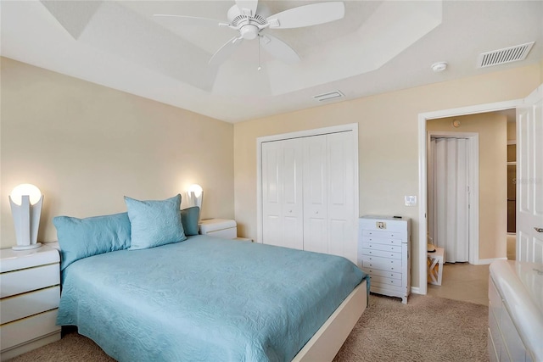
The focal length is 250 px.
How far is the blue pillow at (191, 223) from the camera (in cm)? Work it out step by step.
Opposite edges: (189, 207), (192, 235)
Actual size ≈ 36.4 cm
Size in the image = √((192 − 189)² + (235 − 207)²) = 28 px
Depth = focal length × actual size / size in the image = 250 × 36.4 / 28 = 325.0 cm
